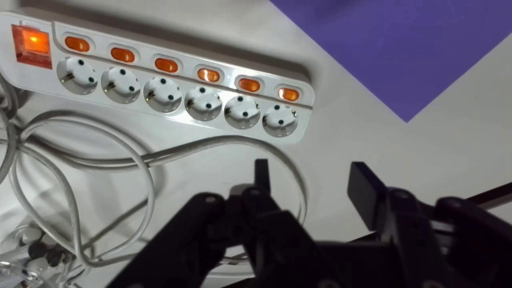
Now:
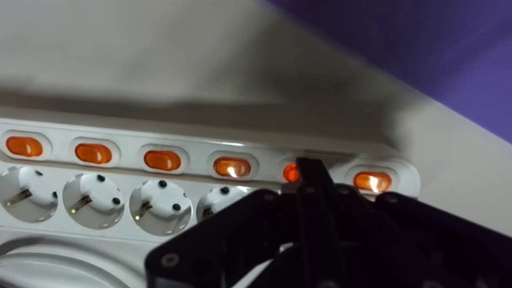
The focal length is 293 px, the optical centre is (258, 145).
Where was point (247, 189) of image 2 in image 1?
[216, 91]
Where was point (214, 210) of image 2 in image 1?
[195, 102]
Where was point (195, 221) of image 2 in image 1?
[183, 107]
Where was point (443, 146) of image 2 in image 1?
[338, 82]
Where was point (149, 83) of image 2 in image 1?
[160, 12]
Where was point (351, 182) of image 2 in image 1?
[276, 93]
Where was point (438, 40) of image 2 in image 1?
[344, 16]
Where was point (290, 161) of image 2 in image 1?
[243, 76]
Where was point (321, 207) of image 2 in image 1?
on the gripper
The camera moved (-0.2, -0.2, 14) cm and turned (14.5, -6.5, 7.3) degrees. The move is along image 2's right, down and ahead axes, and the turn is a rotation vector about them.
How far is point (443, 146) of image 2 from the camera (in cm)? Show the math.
In image 1: (338, 82)
Lens distortion: small
Without the rotation = (338, 82) rotated by (-14.5, 6.5, -7.3) degrees = (368, 144)
Parallax in x = 368 - 443 = -75 px
Pixels from centre = 368 - 258 = 110 px
Depth = (focal length * move right - pixels from centre * move ahead) / parallax = (293 * (-0.2) - 110 * 14) / (-75) = (-58.6 - 1540) / (-75) = -1598.6 / (-75) = 21.3 cm
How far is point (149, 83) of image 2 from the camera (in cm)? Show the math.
In image 1: (160, 12)
Lens distortion: small
Without the rotation = (160, 12) rotated by (-14.5, 6.5, -7.3) degrees = (191, 106)
Parallax in x = 191 - 149 = 42 px
Pixels from centre = 191 - 258 = -67 px
Depth = (focal length * move right - pixels from centre * move ahead) / parallax = (293 * (-0.2) - (-67) * 14) / 42 = (-58.6 - (-938)) / 42 = 879.4 / 42 = 20.9 cm
